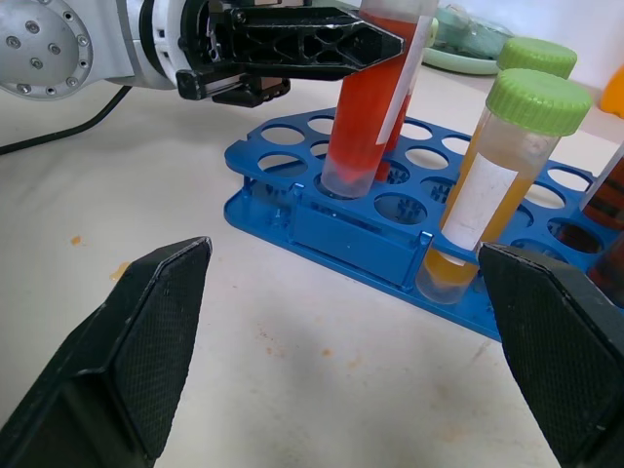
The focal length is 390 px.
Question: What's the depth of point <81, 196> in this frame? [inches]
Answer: about 9.6 inches

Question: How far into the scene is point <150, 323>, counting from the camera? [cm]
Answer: about 6.5 centimeters

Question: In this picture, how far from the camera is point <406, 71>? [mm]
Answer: about 163 millimeters

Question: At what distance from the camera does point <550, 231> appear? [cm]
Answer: about 21.6 centimeters

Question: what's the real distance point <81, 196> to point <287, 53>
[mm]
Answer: about 167 millimeters

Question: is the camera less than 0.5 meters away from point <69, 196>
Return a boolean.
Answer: true

